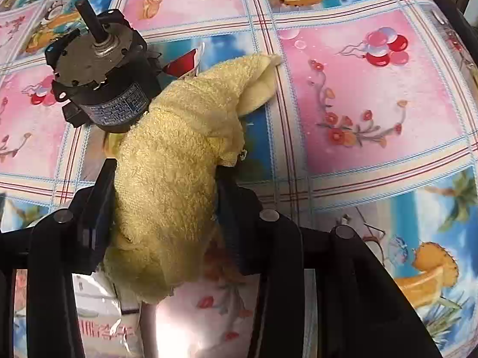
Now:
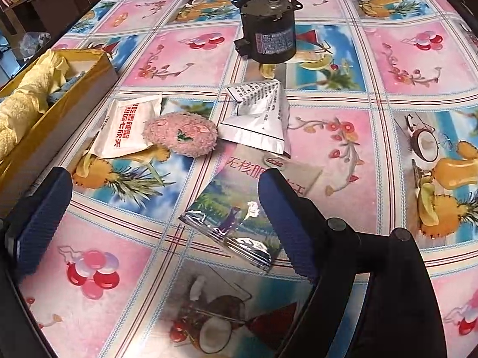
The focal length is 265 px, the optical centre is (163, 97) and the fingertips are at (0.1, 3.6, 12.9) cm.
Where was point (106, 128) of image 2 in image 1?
out of view
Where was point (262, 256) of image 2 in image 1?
out of view
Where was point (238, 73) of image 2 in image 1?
[77, 153]
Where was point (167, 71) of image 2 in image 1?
[6, 146]
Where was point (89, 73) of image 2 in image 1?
out of view
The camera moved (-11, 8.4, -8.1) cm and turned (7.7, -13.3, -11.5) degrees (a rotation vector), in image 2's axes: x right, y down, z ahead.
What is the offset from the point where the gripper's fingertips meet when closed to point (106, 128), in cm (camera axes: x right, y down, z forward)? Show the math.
Match in image 1: out of view, so can't triangulate
Estimated depth ~ 26.5 cm
Right of the camera = (x - centre x) * depth / focal length = (106 - 163) * 26.5 / 265 = -5.7 cm
Down from the camera = (y - centre y) * depth / focal length = (128 - 97) * 26.5 / 265 = 3.1 cm
From the fingertips = (right, down, depth) - fingertips = (-5.7, 3.1, 26.5) - (0.1, 3.6, 12.9) = (-5.8, -0.5, 13.6) cm
Is that point where the fingertips would close? no
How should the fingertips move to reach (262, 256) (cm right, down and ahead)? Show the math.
Match in image 1: out of view, so can't triangulate
Estimated depth ~ 13.2 cm
Right of the camera ~ 6.1 cm
Down from the camera ~ 9.7 cm
From the fingertips = (right, down, depth) - fingertips = (6.1, 9.7, 13.2) - (0.1, 3.6, 12.9) = (6.0, 6.1, 0.3) cm
Is that point where the fingertips would close? no
